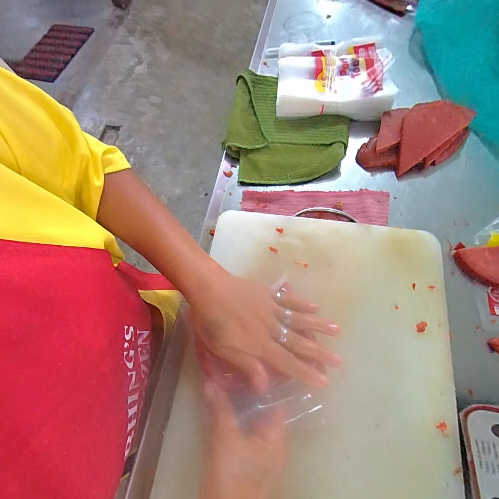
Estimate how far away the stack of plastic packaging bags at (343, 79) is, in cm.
43.9
